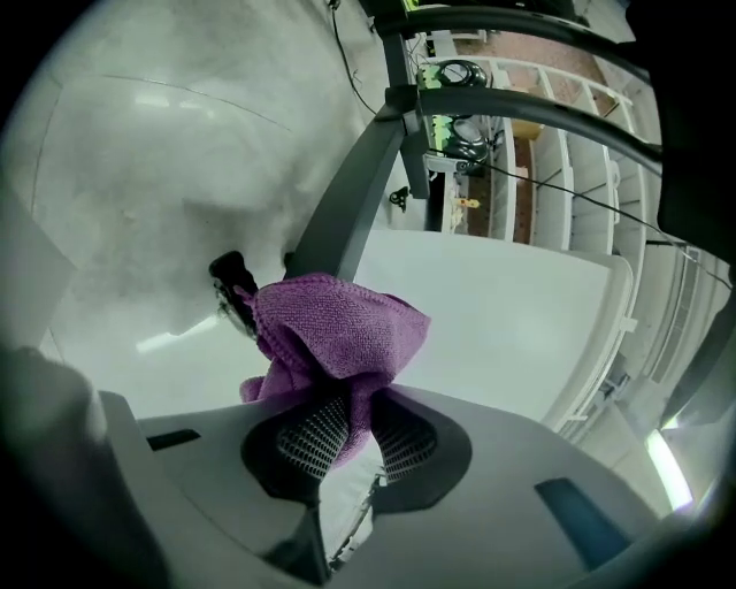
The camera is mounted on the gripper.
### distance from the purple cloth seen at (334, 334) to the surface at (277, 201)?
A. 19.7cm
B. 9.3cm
A. 19.7cm

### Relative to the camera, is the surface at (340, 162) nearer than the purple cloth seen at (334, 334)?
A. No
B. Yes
A. No

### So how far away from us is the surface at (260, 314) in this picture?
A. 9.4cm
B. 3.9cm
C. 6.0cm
C. 6.0cm

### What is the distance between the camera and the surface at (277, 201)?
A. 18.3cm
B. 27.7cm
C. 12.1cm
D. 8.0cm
A. 18.3cm

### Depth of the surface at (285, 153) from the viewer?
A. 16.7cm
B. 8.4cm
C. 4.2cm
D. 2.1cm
A. 16.7cm

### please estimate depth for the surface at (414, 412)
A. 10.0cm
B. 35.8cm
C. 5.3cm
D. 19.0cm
C. 5.3cm

